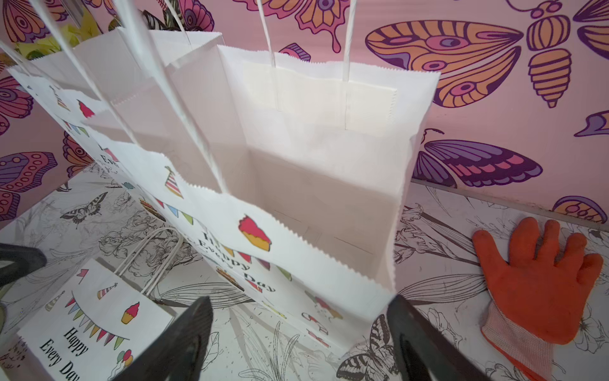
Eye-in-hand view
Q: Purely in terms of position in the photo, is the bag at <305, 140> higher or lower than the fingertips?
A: In the photo, the bag at <305, 140> appears higher than the fingertips.
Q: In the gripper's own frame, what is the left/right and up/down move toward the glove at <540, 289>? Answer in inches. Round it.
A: Shift 13 in right and 6 in down.
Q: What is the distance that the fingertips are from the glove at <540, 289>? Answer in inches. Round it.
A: About 15 in straight-line.
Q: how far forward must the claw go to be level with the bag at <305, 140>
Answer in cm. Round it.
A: The bag at <305, 140>: 17 cm.
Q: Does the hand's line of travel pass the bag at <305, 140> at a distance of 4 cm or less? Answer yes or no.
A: yes
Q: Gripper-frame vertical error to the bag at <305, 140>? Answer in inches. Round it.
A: Move 1 in up.
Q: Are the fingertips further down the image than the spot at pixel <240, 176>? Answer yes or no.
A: Yes.
